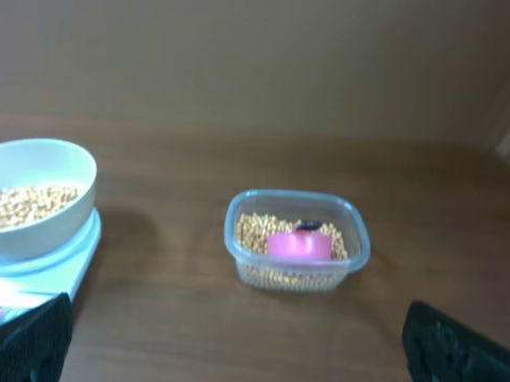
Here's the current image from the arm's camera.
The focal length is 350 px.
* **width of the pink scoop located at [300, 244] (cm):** 3.0
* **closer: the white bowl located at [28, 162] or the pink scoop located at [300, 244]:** pink scoop
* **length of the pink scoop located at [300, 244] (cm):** 6.7
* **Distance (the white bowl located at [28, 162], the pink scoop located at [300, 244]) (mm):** 353
